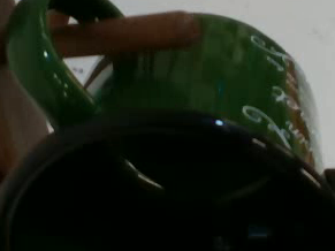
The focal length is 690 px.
Question: Where along the depth axis is the spot at 326,128, counting from the camera?
A) 61.7 inches
B) 35.1 inches
C) 11.4 inches
D) 20.0 inches
Answer: D

Question: what is distance of the spot at 308,73 to the camera
A) 20.9 inches
B) 70.4 inches
C) 38.4 inches
Answer: A

Question: Depth of the spot at 197,5 from the viewer?
A) 43.0 inches
B) 22.1 inches
Answer: B

Question: What's the straight distance from the spot at 9,88 over to the spot at 197,5?
A) 70.1 inches
B) 14.5 inches
C) 31.9 inches
Answer: B

Question: Which is at a greater distance from the camera, the spot at 238,2 or the spot at 9,88?
A) the spot at 9,88
B) the spot at 238,2
Answer: B

Question: What distance separates the spot at 272,6 from the camera?
A) 22.1 inches
B) 14.8 inches
Answer: A

Question: Looking at this photo, what's the depth of the spot at 324,143?
A) 32.0 inches
B) 19.8 inches
C) 51.8 inches
Answer: B

